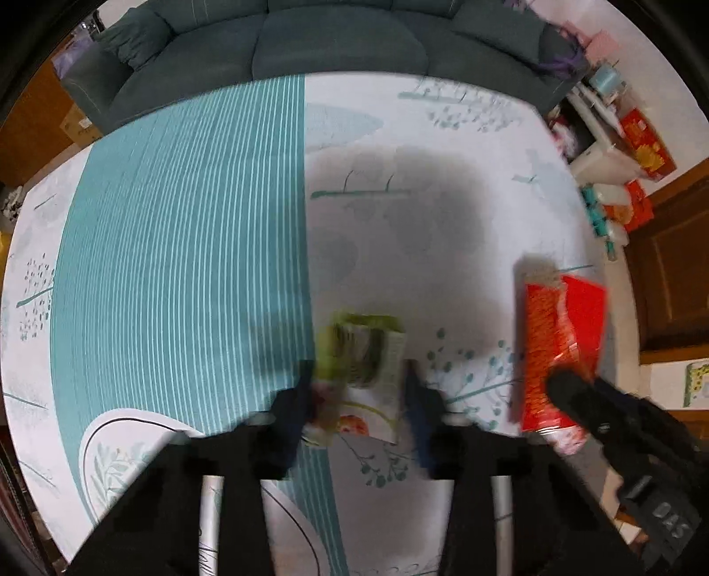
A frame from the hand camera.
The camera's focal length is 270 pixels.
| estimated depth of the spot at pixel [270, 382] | 128 millimeters |
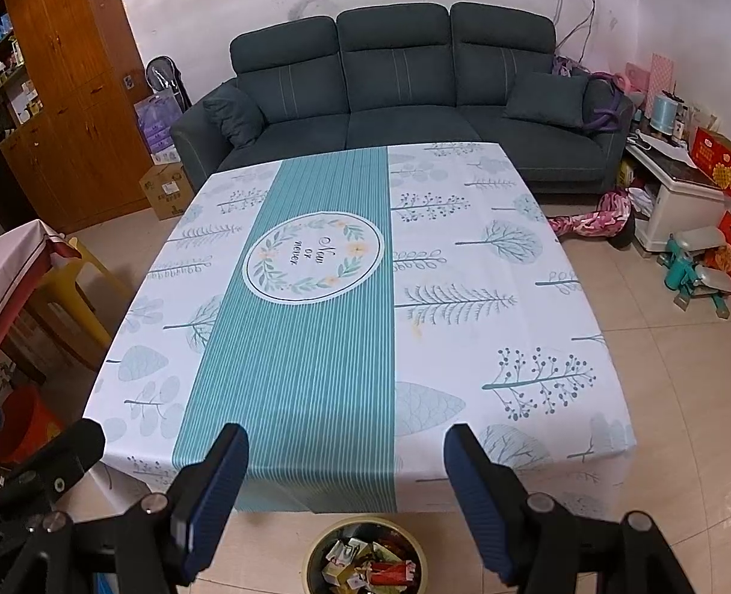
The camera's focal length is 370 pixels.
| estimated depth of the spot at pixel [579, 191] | 1438 millimeters |
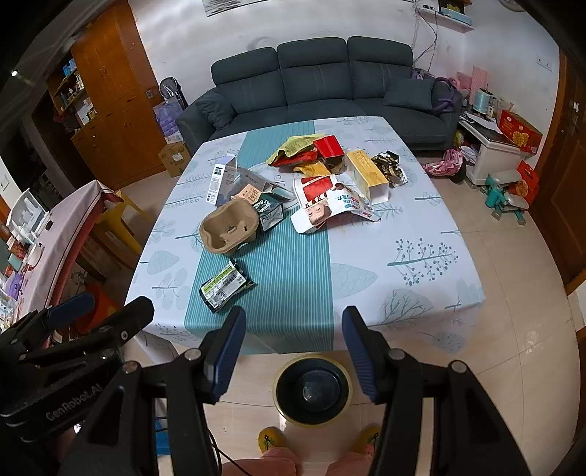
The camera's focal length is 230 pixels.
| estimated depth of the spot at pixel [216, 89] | 1496 millimeters |
